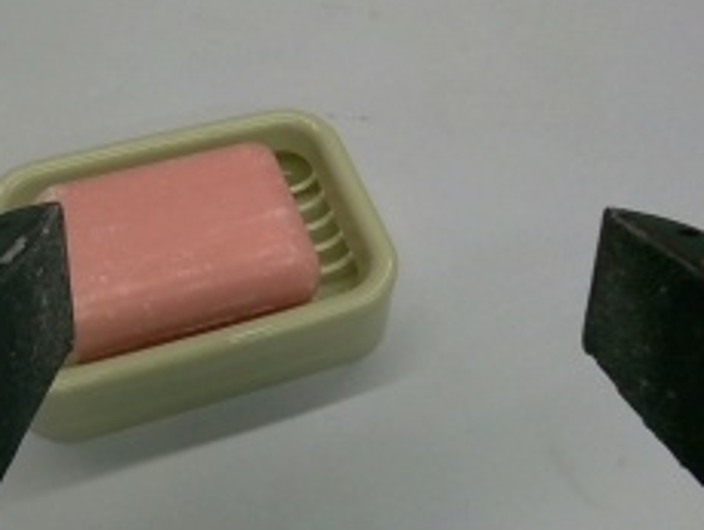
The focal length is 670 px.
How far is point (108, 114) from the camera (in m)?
0.280
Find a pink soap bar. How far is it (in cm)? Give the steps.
Pixel: (194, 255)
Edges: (161, 163), (201, 329)
Size in the image = √((201 − 161)² + (329 − 163)²) = 171 px
True size ≈ 5.2 cm
Depth = focal length × true size ÷ size in the image = 670 × 5.2 ÷ 171 = 20.4 cm
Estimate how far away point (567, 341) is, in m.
0.221
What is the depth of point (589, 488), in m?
0.193
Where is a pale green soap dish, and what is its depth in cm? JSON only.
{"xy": [117, 393], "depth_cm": 18.4}
